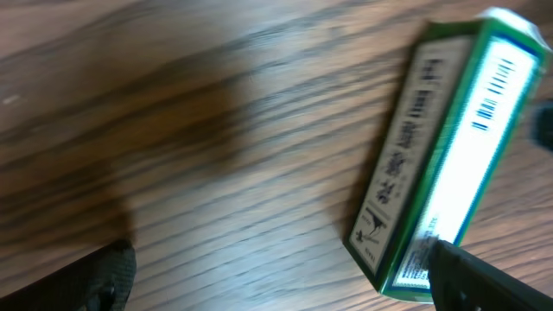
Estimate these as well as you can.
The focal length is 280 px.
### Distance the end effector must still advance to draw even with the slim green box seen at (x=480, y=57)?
I'd say 1.6 cm.

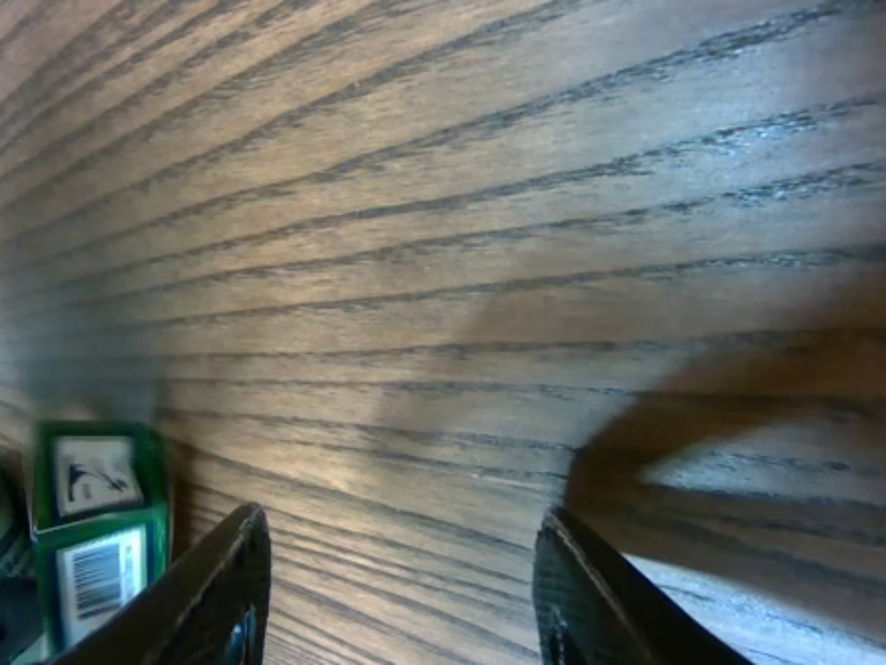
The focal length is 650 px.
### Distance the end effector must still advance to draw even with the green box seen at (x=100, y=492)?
I'd say 4.6 cm.

